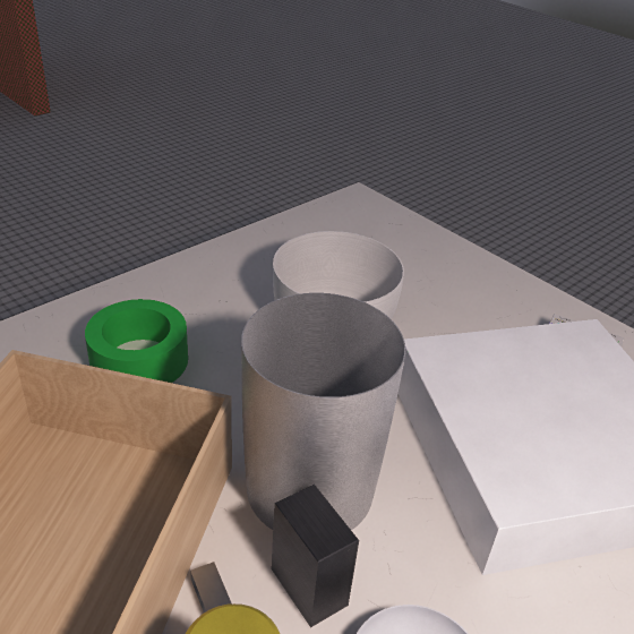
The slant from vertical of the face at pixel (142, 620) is 0°.
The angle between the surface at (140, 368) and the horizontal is 90°.
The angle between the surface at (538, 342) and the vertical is 90°.
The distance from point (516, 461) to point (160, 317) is 431 millimeters.
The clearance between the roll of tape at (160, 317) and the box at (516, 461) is 242 millimeters.
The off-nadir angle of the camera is 53°.
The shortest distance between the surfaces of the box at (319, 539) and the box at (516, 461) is 127 millimeters.
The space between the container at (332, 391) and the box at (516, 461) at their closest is 64 millimeters.
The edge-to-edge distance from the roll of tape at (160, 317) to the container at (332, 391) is 146 millimeters.
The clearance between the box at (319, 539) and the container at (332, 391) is 6 millimeters.
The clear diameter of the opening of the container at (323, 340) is 135 millimeters.
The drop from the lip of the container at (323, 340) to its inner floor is 185 millimeters.
